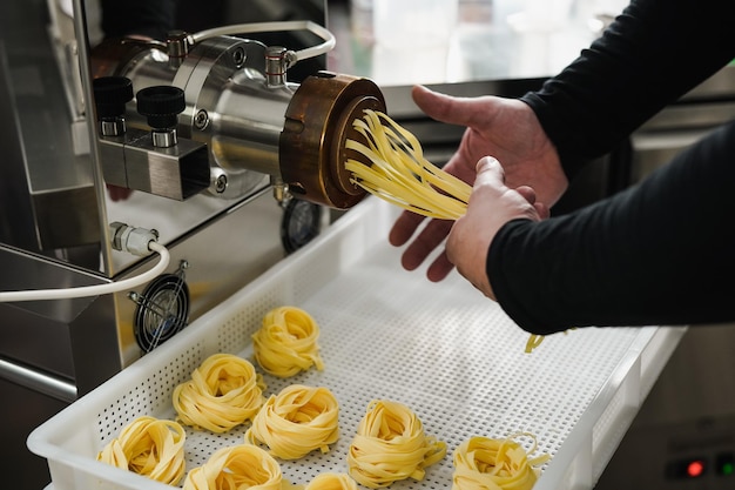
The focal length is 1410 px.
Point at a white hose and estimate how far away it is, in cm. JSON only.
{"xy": [276, 28], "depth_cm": 143.8}
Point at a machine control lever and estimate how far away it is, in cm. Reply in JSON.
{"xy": [162, 112], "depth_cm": 127.1}
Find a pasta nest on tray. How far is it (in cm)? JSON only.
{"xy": [220, 394], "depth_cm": 140.4}
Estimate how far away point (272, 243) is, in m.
1.578
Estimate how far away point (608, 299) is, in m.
1.138
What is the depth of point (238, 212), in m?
1.505
